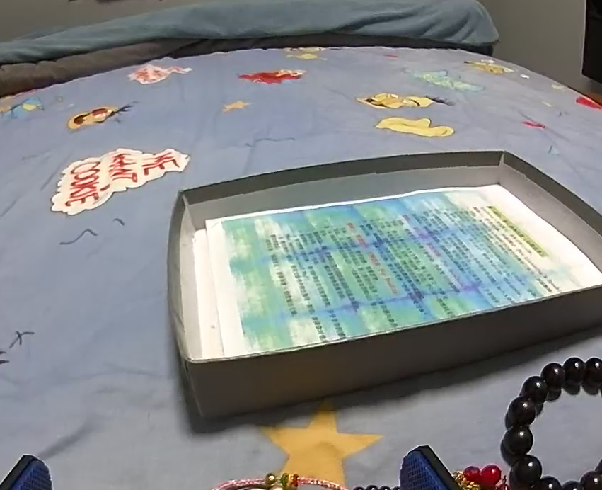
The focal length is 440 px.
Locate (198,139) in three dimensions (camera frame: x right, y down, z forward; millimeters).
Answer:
(-120, -132, 514)

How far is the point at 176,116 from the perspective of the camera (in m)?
0.616

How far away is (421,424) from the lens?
0.596 feet

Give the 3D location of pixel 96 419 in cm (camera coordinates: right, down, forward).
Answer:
(-9.6, 8.1, 17.7)

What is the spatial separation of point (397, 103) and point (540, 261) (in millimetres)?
412

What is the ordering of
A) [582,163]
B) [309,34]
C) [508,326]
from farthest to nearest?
[309,34]
[582,163]
[508,326]

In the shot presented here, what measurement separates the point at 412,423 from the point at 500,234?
191mm

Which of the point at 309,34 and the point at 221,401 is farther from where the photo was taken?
the point at 309,34

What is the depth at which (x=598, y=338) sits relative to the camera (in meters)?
0.216

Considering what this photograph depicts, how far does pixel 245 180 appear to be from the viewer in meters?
0.330

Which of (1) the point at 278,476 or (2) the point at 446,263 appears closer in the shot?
(1) the point at 278,476

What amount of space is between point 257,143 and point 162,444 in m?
0.379

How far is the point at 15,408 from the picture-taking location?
0.578 ft

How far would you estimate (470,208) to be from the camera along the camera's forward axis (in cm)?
34.6

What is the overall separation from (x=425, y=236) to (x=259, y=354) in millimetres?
188

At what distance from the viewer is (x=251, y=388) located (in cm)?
17.6

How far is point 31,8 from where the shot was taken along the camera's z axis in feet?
5.732

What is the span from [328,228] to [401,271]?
2.83 inches

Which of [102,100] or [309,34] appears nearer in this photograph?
[102,100]

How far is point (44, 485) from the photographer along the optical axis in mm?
84

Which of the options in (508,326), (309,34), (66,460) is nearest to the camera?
(66,460)

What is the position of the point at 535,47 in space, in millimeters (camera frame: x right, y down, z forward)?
(1205, -1043, 1816)

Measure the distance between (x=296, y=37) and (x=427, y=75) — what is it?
469 mm
